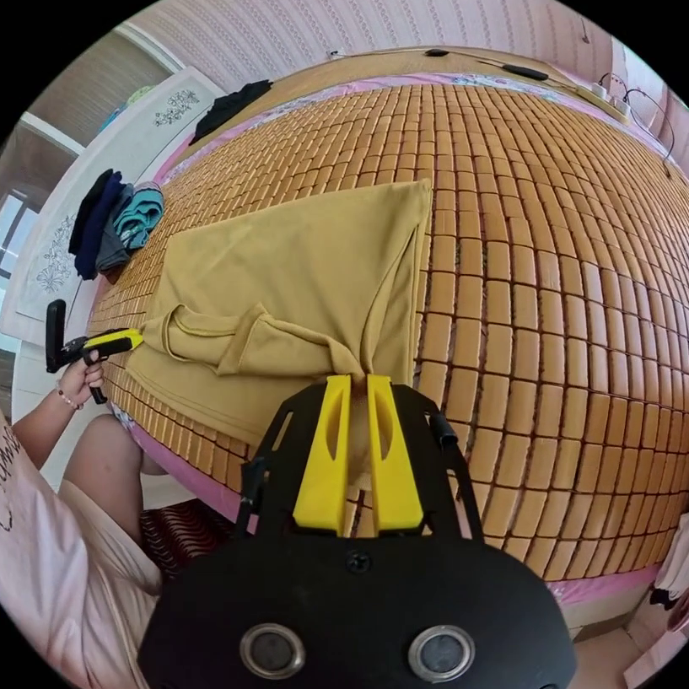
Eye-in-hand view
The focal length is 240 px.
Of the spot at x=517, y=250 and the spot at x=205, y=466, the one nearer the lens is the spot at x=517, y=250.
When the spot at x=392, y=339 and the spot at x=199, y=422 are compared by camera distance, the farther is the spot at x=199, y=422.
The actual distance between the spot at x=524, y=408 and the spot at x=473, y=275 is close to 13 centimetres.
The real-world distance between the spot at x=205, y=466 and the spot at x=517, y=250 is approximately 45 centimetres.
